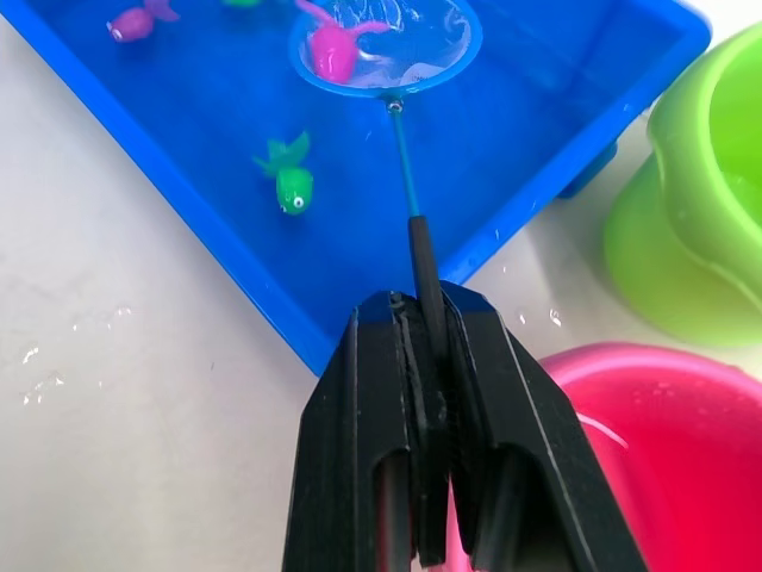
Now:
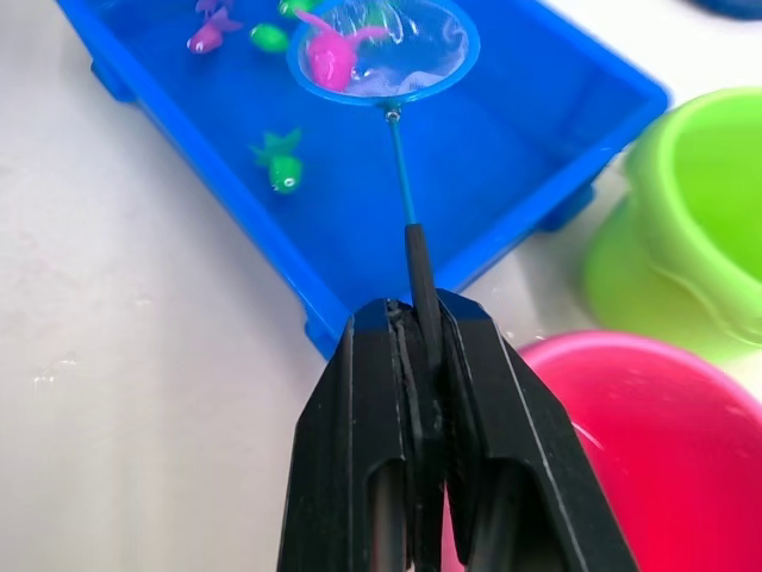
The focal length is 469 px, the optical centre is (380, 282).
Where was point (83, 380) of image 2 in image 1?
[70, 399]
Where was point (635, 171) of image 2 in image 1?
[666, 133]
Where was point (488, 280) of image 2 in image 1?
[496, 261]
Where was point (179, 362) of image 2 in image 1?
[166, 374]
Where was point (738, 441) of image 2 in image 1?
out of view
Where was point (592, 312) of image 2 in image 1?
[614, 287]
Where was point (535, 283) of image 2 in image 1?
[549, 258]
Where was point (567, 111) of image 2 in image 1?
[583, 51]
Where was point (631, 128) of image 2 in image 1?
[662, 74]
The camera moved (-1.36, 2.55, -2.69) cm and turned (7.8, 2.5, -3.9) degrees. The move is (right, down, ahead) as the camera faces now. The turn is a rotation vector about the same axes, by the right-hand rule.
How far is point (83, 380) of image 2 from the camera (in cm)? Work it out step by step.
In image 1: (70, 399)
Lens distortion: small
Corrected for the turn = (70, 399) rotated by (-7.8, -2.5, 3.9) degrees = (15, 450)
Shift in y = 450 - 380 = 70 px
Pixels from centre = 450 - 282 = 168 px
Depth = (focal length * move down - pixels from centre * move ahead) / shift = (469 * 2.55 - 168 * (-2.69)) / 70 = (1195.95 - (-451.92)) / 70 = 1647.87 / 70 = 23.5 cm
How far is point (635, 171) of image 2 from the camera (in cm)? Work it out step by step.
In image 1: (666, 133)
Lens distortion: small
Corrected for the turn = (666, 133) rotated by (-7.8, -2.5, 3.9) degrees = (637, 221)
Shift in y = 221 - 171 = 50 px
Pixels from centre = 221 - 282 = -61 px
Depth = (focal length * move down - pixels from centre * move ahead) / shift = (469 * 2.55 - (-61) * (-2.69)) / 50 = (1195.95 - 164.09) / 50 = 1031.86 / 50 = 20.6 cm
